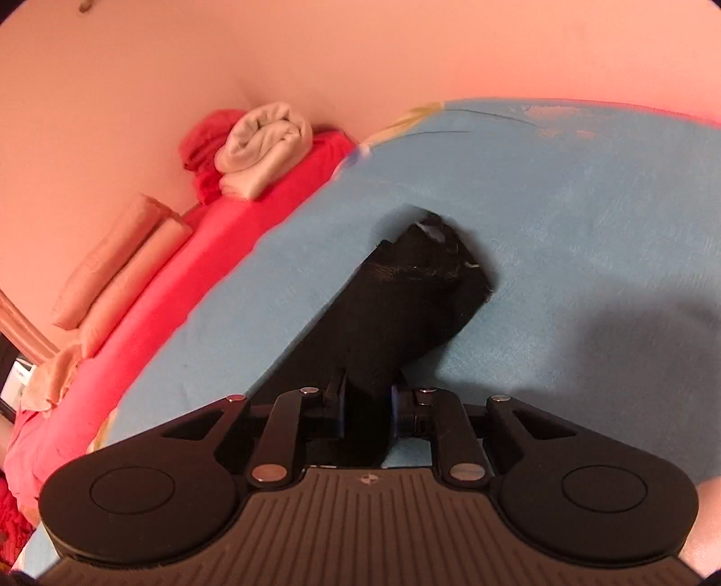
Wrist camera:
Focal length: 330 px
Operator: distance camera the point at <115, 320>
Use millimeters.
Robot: It's roughly 738 millimeters from the lens.
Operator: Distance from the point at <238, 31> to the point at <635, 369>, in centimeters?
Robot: That's roughly 130.2 centimeters.
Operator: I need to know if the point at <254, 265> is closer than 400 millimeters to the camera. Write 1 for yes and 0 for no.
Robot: 1
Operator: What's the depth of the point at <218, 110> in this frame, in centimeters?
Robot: 114.6 centimeters or so.
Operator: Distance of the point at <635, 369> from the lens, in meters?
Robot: Maybe 0.090 meters.
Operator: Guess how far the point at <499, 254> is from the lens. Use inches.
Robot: I'd estimate 6.4 inches.
